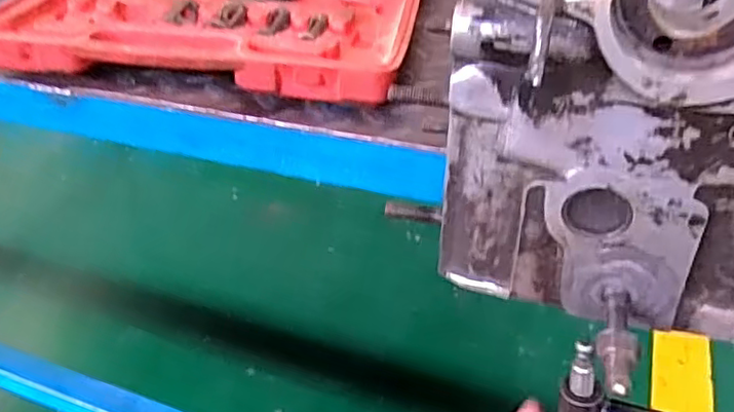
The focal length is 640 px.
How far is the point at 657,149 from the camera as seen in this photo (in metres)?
0.23

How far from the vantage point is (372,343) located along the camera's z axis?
1120 mm

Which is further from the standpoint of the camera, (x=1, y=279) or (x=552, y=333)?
(x=1, y=279)

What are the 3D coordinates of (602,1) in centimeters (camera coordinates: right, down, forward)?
(6.9, -6.1, 19.6)

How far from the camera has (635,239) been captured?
0.25 metres

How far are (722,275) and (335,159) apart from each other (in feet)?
0.74

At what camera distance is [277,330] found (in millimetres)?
1184

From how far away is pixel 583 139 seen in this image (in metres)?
0.23

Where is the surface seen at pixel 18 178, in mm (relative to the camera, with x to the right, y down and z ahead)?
(-866, -67, 1500)

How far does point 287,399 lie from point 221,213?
0.60 metres

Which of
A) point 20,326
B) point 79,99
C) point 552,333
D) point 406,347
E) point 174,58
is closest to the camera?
point 174,58

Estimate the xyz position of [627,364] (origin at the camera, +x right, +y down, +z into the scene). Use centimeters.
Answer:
(8.9, 5.4, 23.7)

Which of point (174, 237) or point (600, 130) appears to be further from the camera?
point (174, 237)

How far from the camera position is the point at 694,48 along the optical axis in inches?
8.18

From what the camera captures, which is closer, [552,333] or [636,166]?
[636,166]

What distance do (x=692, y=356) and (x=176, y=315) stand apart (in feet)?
2.97

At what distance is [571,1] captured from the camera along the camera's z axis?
0.20 metres

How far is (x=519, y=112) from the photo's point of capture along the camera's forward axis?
0.23m

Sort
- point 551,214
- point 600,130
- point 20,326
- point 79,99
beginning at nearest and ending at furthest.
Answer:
point 600,130 → point 551,214 → point 79,99 → point 20,326

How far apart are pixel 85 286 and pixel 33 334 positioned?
0.872 feet

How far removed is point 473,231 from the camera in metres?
0.27

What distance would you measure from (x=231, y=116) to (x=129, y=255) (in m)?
1.20

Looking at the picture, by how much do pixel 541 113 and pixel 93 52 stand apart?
32.1cm
